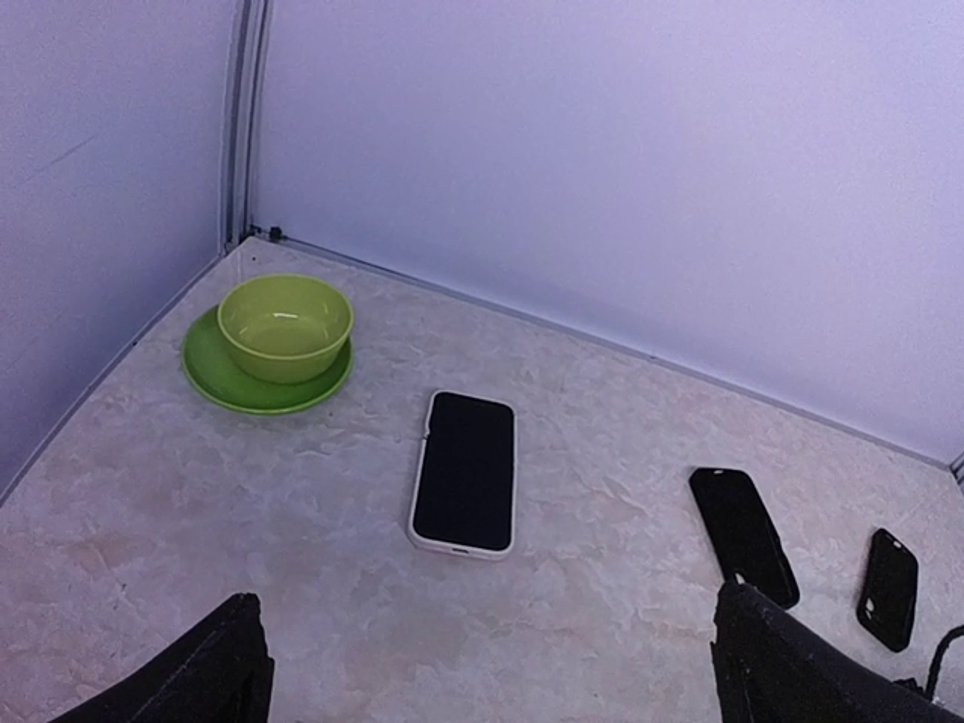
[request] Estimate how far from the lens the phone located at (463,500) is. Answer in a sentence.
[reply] The photo places the phone located at (463,500) at a depth of 37.7 cm.
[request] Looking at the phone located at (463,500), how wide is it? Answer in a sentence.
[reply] The width across the phone located at (463,500) works out to 7.3 cm.
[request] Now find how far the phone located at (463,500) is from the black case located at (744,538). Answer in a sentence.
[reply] The distance separating the black case located at (744,538) and the phone located at (463,500) is roughly 25.9 cm.
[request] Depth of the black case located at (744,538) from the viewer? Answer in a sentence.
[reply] The z-distance from the camera to the black case located at (744,538) is 42.0 cm.
